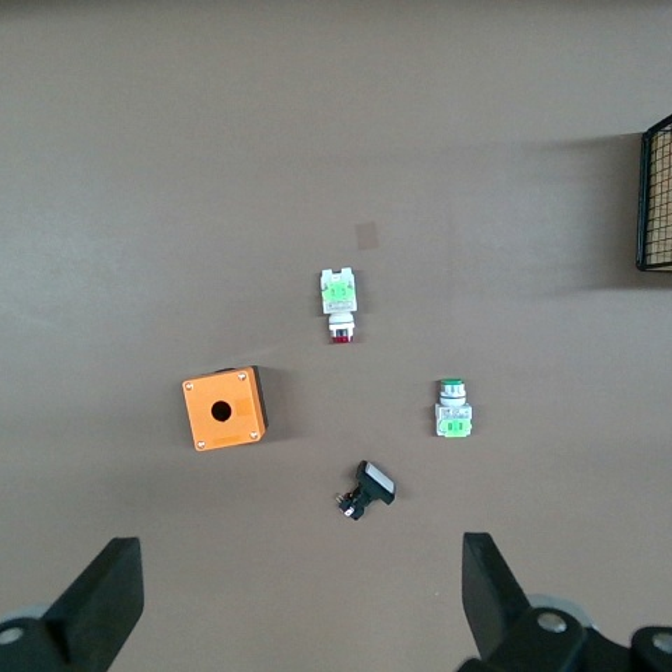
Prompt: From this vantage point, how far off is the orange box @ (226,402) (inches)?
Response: 22.9 inches

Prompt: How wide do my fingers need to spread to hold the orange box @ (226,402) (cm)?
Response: 8.0 centimeters

